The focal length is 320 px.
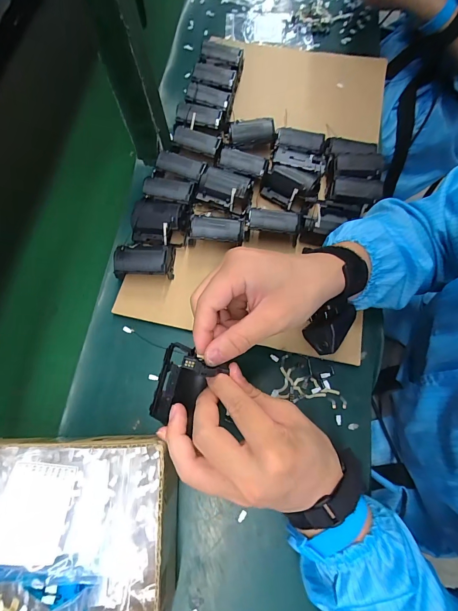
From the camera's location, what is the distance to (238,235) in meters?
0.400

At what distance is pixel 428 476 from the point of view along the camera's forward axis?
1.018 ft

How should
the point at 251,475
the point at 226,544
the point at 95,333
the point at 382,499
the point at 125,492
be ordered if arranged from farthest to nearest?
the point at 382,499, the point at 95,333, the point at 226,544, the point at 125,492, the point at 251,475

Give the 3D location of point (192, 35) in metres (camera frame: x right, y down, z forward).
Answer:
(-0.064, -0.477, 0.573)

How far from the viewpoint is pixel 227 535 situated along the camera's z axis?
32.5 centimetres

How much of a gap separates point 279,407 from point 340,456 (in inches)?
2.71

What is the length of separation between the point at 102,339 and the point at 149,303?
0.233ft

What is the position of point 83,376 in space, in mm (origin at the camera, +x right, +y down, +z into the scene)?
(-169, 82, 377)

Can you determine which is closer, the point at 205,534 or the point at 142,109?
the point at 205,534

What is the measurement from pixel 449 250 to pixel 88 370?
0.431m

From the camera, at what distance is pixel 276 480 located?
217mm

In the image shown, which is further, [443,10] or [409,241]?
[443,10]

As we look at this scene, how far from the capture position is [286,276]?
0.257m

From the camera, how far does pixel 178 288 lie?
0.410m

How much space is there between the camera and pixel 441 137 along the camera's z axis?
676 millimetres

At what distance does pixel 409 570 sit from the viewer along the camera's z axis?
9.73 inches

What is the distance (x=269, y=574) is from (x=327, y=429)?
15.0 centimetres

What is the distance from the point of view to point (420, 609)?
0.249 meters

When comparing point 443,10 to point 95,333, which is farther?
point 443,10

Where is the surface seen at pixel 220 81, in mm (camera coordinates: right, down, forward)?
(-13, -332, 482)

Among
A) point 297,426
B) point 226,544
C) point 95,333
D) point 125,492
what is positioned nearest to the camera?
point 297,426

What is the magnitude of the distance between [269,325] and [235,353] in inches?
1.40

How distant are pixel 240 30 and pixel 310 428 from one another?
65.5 cm
